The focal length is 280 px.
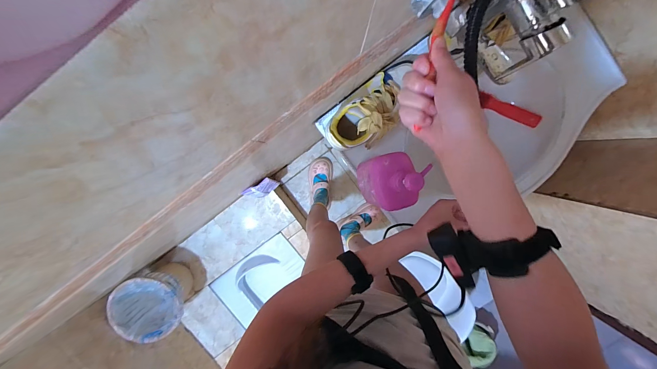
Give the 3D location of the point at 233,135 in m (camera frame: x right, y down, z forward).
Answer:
(-0.112, -0.058, 0.332)

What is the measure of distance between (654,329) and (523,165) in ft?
1.993

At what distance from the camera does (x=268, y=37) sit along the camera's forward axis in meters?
0.185

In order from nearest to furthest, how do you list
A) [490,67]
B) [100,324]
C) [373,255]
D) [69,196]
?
[69,196], [373,255], [490,67], [100,324]

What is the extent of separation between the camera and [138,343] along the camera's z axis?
1.080 m

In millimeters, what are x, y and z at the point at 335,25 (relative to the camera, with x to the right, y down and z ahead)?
(7, -140, 249)

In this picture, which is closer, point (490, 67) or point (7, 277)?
point (7, 277)

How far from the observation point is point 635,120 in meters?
0.757

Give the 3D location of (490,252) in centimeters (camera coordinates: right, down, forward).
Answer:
(15.6, 6.6, 27.0)

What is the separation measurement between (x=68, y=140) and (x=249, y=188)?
967 millimetres

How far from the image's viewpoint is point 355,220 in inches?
51.05

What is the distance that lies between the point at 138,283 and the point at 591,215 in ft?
4.688

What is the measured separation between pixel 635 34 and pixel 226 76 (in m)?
0.915

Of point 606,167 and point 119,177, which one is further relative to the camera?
point 606,167

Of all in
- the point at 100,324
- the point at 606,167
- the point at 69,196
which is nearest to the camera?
the point at 69,196

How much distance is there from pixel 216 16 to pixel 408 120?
0.199 metres

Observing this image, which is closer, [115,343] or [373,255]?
[373,255]

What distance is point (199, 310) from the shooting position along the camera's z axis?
4.245 ft

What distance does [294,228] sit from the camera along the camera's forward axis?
122.7 cm

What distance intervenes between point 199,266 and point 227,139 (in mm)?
1148

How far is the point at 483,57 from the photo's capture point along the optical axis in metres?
0.440

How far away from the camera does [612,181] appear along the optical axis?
0.708 meters

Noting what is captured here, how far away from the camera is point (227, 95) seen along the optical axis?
0.224 metres
